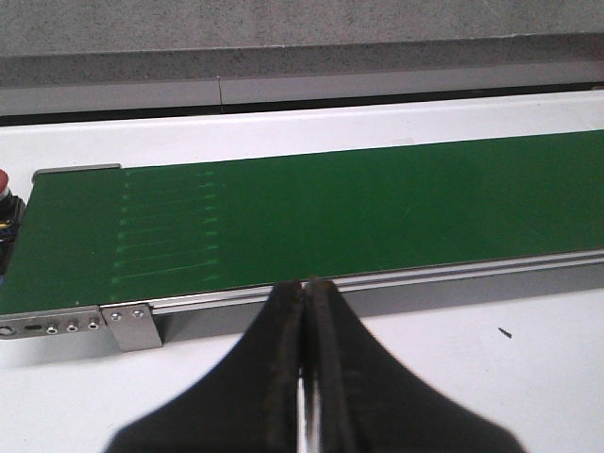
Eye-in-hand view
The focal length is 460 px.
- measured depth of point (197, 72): 55.4 centimeters.
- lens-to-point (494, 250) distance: 38.6 centimeters.
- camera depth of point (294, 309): 10.3 centimeters.
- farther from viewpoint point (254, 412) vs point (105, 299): Point (105, 299).
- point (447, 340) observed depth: 40.7 centimeters.
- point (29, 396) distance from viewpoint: 36.1 centimeters.
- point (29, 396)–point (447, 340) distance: 34.3 centimeters.
